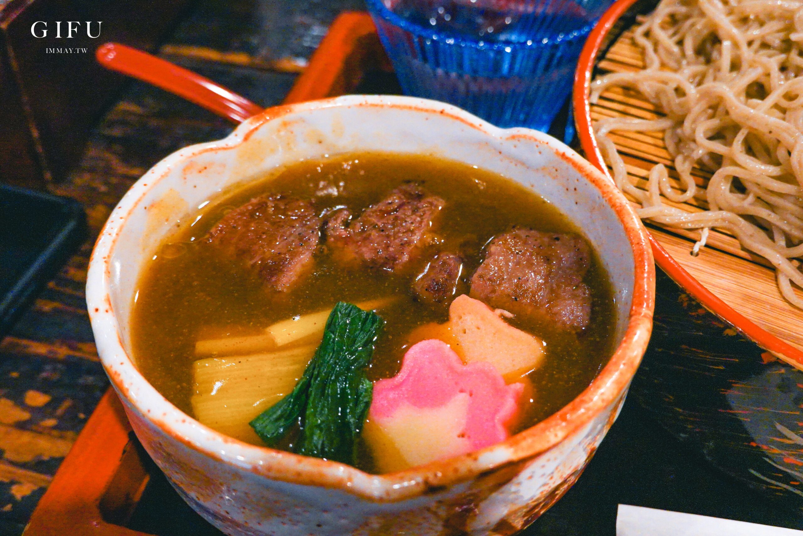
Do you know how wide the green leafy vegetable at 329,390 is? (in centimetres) roughly 1.9 cm
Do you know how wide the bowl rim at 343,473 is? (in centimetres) roughly 12.5 cm
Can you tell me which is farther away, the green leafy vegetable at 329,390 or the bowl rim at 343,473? The green leafy vegetable is further.
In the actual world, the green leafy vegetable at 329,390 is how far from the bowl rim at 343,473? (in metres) Around 0.043 m, point to point.
